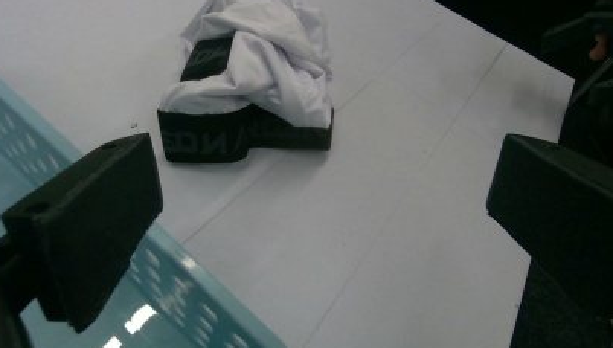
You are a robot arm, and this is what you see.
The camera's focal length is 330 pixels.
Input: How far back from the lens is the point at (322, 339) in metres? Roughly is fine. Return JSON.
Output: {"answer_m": 0.19}
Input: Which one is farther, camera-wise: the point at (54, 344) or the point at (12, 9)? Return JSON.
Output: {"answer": "point at (12, 9)"}
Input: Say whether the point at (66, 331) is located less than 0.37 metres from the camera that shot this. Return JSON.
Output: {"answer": true}
